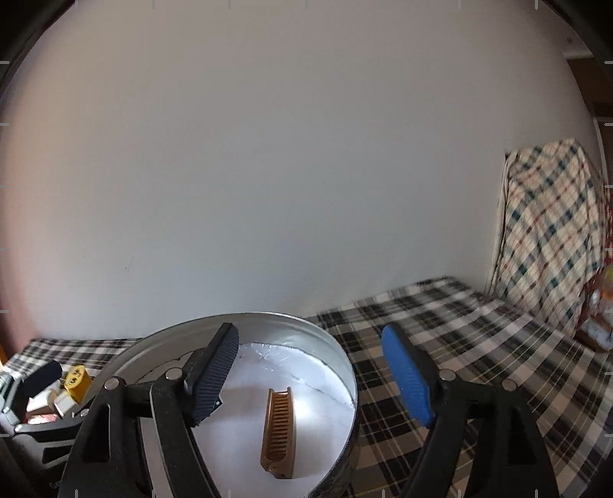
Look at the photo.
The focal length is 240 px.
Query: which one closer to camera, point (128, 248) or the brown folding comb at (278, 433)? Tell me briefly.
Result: The closer one is the brown folding comb at (278, 433).
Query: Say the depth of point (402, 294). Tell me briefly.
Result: Maybe 41.8 centimeters.
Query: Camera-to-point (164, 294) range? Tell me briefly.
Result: The camera is 35.2 centimeters from point (164, 294).
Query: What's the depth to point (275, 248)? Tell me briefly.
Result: Estimated at 37.0 centimeters.
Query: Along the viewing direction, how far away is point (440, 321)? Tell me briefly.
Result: 31.1 centimeters, roughly.
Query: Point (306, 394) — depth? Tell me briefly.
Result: Roughly 21.6 centimeters.
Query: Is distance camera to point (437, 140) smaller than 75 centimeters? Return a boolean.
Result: true
